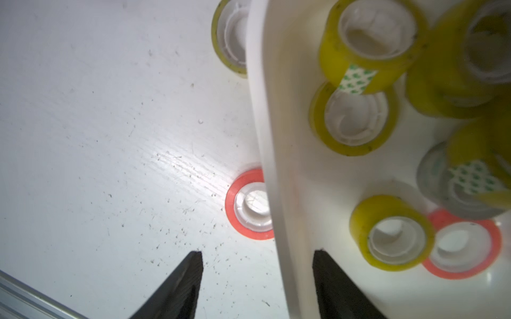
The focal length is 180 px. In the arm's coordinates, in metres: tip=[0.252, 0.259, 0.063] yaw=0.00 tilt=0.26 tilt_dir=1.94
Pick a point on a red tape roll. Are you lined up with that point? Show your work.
Red tape roll: at (252, 176)
Where the gripper would land: (263, 208)
Gap right in the image ≈ -0.009 m
Gap up in the image ≈ 0.026 m
Image right, in the arm's axes = (cos(yaw), sin(yaw)) = (cos(0.00), sin(0.00)) = (1.000, 0.000)
Image up, in the arm's axes = (-sin(yaw), cos(yaw)) = (0.000, 1.000)
Move = gap right * image right + gap up * image up = -0.009 * (1.000, 0.000) + 0.026 * (0.000, 1.000) = (-0.009, 0.026) m
New position = tip + move = (0.252, 0.259) + (-0.009, 0.026) = (0.243, 0.285) m
Distance to move = sqrt((-0.009)^2 + 0.026^2) = 0.028 m
Lined up (within 0.02 m)? 0.028 >= 0.02, so no
